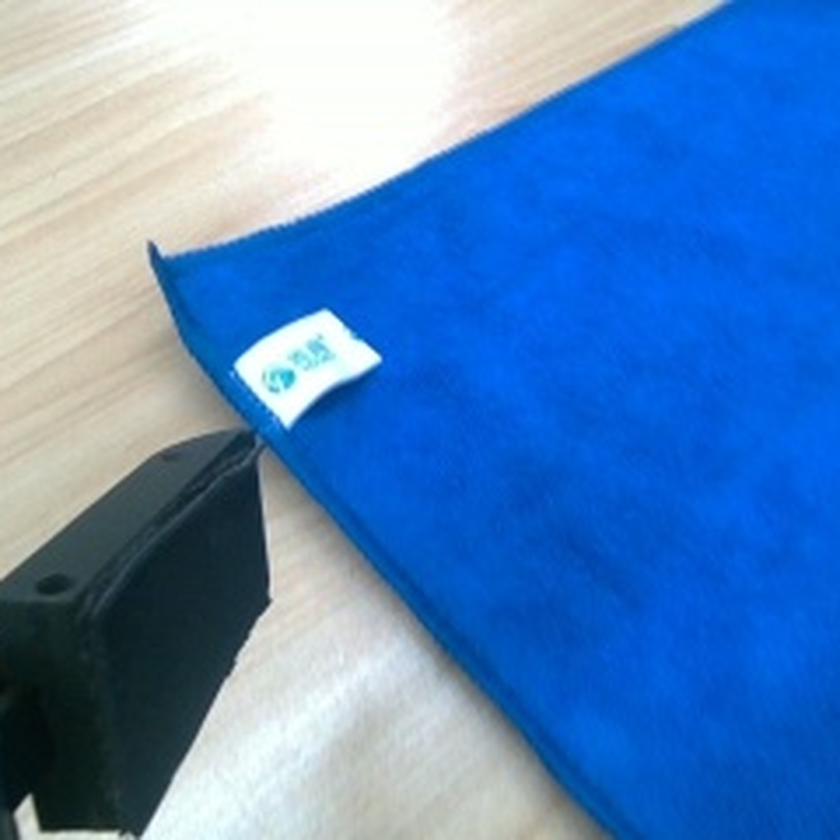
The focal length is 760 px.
Q1. Could you tell me the width of the small white label? Answer in a sentence.
A1. It's about 2.1 centimeters across.

